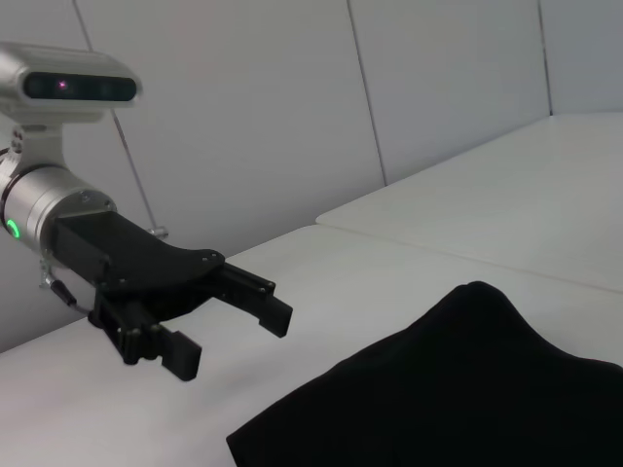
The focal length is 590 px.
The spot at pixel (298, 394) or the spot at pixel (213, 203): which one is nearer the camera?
the spot at pixel (298, 394)

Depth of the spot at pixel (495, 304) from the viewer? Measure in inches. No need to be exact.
19 inches

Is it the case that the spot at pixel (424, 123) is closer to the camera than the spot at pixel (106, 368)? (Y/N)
N

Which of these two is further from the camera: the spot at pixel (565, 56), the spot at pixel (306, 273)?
the spot at pixel (565, 56)

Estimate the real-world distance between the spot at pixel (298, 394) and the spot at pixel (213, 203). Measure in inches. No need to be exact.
19 inches

